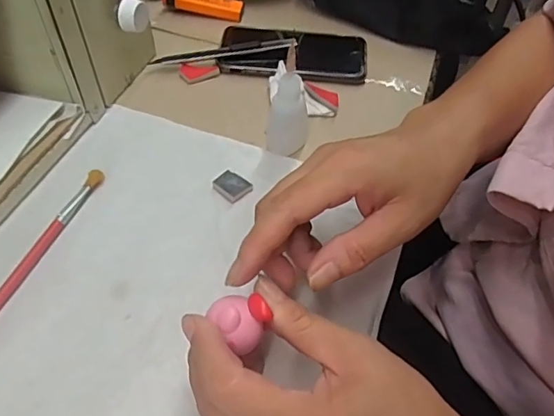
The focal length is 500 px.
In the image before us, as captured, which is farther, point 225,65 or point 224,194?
point 225,65

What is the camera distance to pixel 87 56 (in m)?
0.381

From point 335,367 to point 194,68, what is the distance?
0.317 meters

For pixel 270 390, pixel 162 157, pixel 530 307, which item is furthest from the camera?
pixel 162 157

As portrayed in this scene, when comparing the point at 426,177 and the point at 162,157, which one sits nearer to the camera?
the point at 426,177

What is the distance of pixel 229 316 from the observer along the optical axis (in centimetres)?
23.5

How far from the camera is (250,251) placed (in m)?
0.244

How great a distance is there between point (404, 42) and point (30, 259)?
0.383 metres

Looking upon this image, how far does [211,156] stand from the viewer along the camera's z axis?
1.276ft

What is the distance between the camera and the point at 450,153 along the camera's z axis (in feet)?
0.904

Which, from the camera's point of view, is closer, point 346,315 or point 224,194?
point 346,315

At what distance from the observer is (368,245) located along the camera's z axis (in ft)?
0.834

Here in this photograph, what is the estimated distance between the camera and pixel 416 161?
0.261 m

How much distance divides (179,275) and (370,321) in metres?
0.125

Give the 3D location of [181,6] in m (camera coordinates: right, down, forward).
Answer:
(-0.097, -0.203, 0.507)

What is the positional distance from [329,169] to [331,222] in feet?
0.221

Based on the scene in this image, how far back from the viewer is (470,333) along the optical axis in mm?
382

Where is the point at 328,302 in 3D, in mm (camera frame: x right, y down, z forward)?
(32, 58, 308)

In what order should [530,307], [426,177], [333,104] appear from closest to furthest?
[426,177] < [530,307] < [333,104]

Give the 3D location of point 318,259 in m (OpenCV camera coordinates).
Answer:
(0.021, 0.026, 0.256)

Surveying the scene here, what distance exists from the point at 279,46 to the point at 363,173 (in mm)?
243

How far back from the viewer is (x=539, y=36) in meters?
0.383

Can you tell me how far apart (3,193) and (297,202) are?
0.729 feet
